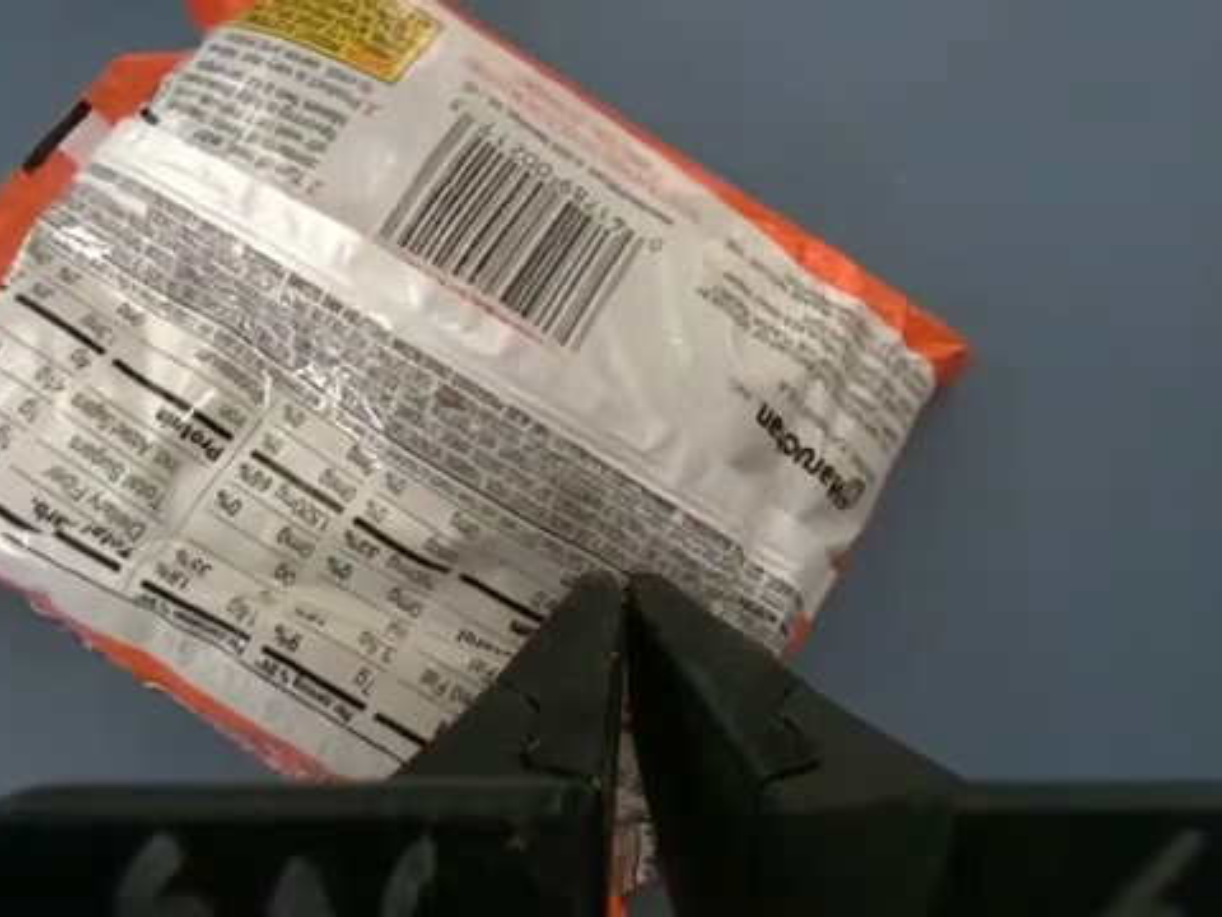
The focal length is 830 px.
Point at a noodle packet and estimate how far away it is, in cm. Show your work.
Pixel: (413, 406)
Edges: (195, 709), (582, 95)
Size in the image = sqrt((582 - 195)^2 + (709 - 95)^2) = 726 px
True size: about 9.7 cm
Distance from the camera = focal length * true size / size in the image = 830 * 9.7 / 726 = 11.1 cm
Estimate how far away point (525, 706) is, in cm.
6.9
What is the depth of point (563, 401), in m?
0.105
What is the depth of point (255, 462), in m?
0.102
